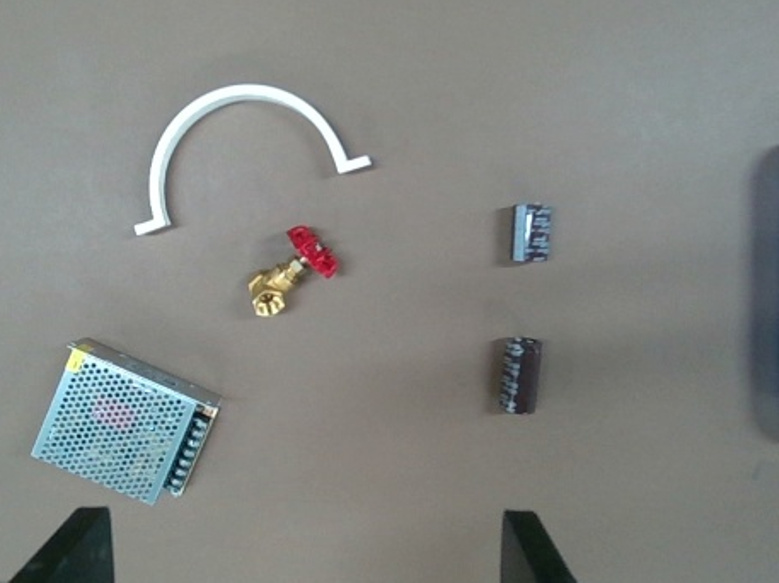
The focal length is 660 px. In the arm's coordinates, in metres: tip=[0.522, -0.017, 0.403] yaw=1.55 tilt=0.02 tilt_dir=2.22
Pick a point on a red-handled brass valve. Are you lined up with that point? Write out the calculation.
Red-handled brass valve: at (268, 288)
Spot straight below the gripper: (327, 335)
Error right in the picture ≈ -0.047 m
Error up in the picture ≈ 0.043 m
Picture right, in the arm's axes = (cos(yaw), sin(yaw)) = (cos(1.55), sin(1.55)) = (0.021, 1.000)
Picture up, in the arm's axes = (-sin(yaw), cos(yaw)) = (-1.000, 0.021)
Move = error right × picture right + error up × picture up = -0.047 × (0.021, 1.000) + 0.043 × (-1.000, 0.021) = (-0.044, -0.046) m
Target = tip + move = (0.522, -0.017) + (-0.044, -0.046) = (0.478, -0.063) m
Length of the move = √((-0.044)² + (-0.046)²) = 0.064 m
Lined up (within 0.02 m)? 0.064 ≥ 0.02, so no
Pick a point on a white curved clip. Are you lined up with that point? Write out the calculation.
White curved clip: at (208, 103)
Spot straight below the gripper: (327, 335)
Error right in the picture ≈ -0.092 m
Error up in the picture ≈ 0.193 m
Picture right, in the arm's axes = (cos(yaw), sin(yaw)) = (cos(1.55), sin(1.55)) = (0.021, 1.000)
Picture up, in the arm's axes = (-sin(yaw), cos(yaw)) = (-1.000, 0.021)
Move = error right × picture right + error up × picture up = -0.092 × (0.021, 1.000) + 0.193 × (-1.000, 0.021) = (-0.195, -0.088) m
Target = tip + move = (0.522, -0.017) + (-0.195, -0.088) = (0.327, -0.105) m
Length of the move = √((-0.195)² + (-0.088)²) = 0.214 m
Lined up (within 0.02 m)? 0.214 ≥ 0.02, so no
